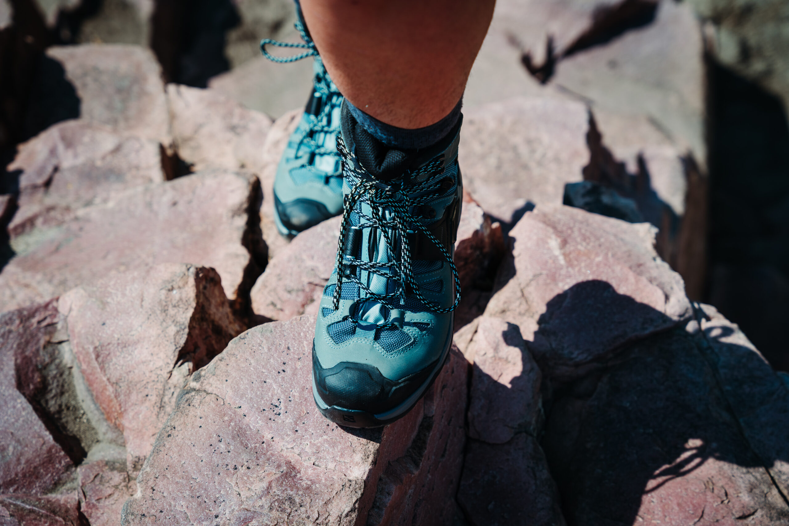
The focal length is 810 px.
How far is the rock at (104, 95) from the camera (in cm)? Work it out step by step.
Edges: (46, 54), (166, 97)
Real size ≈ 18.2 cm
Size in pixels = √((166 - 46)² + (97 - 54)²) = 127 px
Depth = focal length × real size / size in pixels = 810 × 18.2 / 127 = 116.1 cm
